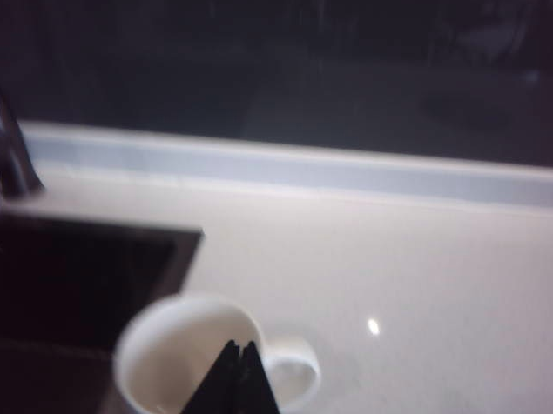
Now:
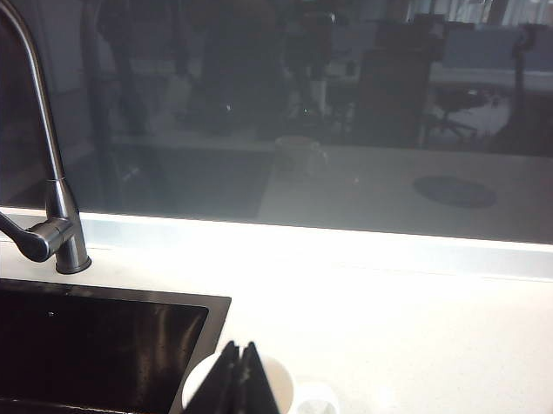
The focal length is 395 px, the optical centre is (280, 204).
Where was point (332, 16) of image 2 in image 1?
out of view
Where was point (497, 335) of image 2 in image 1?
[508, 275]
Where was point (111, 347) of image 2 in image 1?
[56, 286]
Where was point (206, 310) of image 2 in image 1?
[173, 243]
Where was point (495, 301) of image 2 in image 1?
[507, 237]
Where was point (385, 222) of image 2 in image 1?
[385, 146]
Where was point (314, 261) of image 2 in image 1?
[302, 191]
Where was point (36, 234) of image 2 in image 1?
out of view
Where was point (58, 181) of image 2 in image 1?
out of view
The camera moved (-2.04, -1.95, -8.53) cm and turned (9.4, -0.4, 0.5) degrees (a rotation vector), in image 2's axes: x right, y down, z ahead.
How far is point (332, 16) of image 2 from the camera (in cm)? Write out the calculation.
Match in image 1: out of view, so can't triangulate
Estimated depth ≈ 50.3 cm
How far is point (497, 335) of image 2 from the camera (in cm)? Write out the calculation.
Match in image 1: (508, 275)
Lens distortion: small
Without the rotation = (508, 275) rotated by (-9.4, 0.4, -0.5) degrees = (523, 343)
Disparity in x = 523 - 497 = 26 px
Pixels from centre = 523 - 280 = 243 px
Depth = (focal length * move right - pixels from centre * move ahead) / disparity = (395 * (-2.04) - 243 * (-8.53)) / 26 = (-805.8 - (-2072.79)) / 26 = 1266.99 / 26 = 48.7 cm
